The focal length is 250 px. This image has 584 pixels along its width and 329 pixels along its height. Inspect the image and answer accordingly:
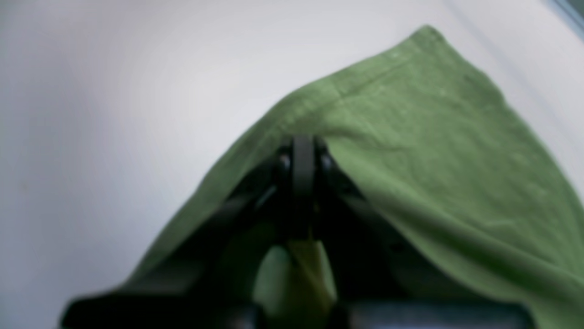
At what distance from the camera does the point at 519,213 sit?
0.539ft

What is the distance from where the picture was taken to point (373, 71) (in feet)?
0.596

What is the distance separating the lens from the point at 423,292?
5.0 cm

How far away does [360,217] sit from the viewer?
73 mm

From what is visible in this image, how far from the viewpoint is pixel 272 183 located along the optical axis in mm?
91

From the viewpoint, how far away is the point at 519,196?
0.552ft

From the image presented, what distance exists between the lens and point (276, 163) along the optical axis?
9.9cm

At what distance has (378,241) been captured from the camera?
0.212 feet

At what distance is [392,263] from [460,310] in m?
0.019

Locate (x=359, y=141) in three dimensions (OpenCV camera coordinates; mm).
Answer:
(40, -16, 161)

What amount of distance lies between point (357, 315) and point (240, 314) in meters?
0.018

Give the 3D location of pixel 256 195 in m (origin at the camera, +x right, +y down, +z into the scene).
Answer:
(-0.014, 0.009, 0.083)

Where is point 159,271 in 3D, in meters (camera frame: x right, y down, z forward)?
(-0.030, 0.023, 0.054)

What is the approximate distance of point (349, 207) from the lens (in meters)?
0.078

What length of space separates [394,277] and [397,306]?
0.64 inches
